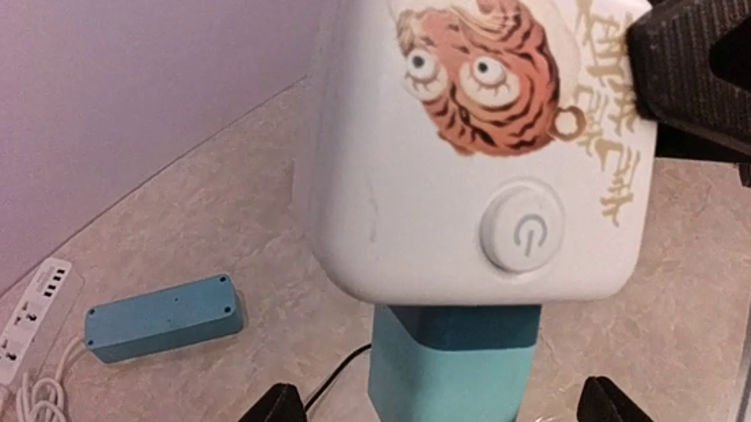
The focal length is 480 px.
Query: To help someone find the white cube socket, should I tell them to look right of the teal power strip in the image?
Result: yes
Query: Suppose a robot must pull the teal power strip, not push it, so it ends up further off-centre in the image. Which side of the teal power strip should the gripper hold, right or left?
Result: left
